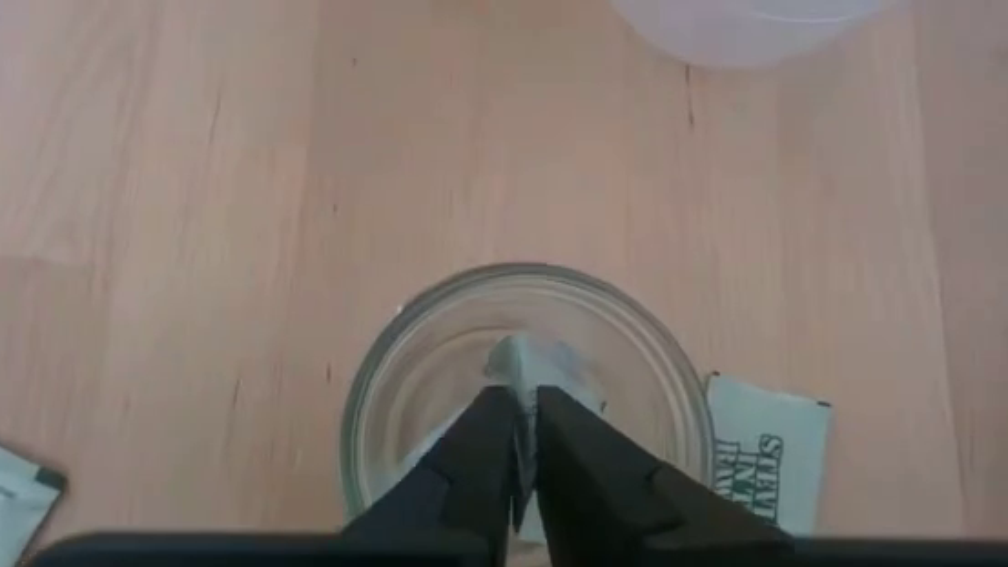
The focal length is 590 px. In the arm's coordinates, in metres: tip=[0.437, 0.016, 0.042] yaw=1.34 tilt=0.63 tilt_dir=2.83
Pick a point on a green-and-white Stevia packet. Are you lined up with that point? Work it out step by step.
Green-and-white Stevia packet: pixel (516, 372)
Going straight down, the gripper lands at: (488, 444)
Offset right in the image ≈ 0.001 m
Offset up in the image ≈ 0.010 m
Image right, in the arm's axes = (cos(yaw), sin(yaw)) = (cos(1.34), sin(1.34)) = (0.229, 0.973)
Image up, in the arm's axes = (-sin(yaw), cos(yaw)) = (-0.973, 0.229)
Move = offset right × image right + offset up × image up = 0.001 × (0.229, 0.973) + 0.010 × (-0.973, 0.229) = (-0.010, 0.003) m
Target = tip + move = (0.437, 0.016) + (-0.010, 0.003) = (0.427, 0.019) m
Length of the move = √((-0.010)² + 0.003²) = 0.010 m
Lined up (within 0.02 m)? 0.010 < 0.02, so yes
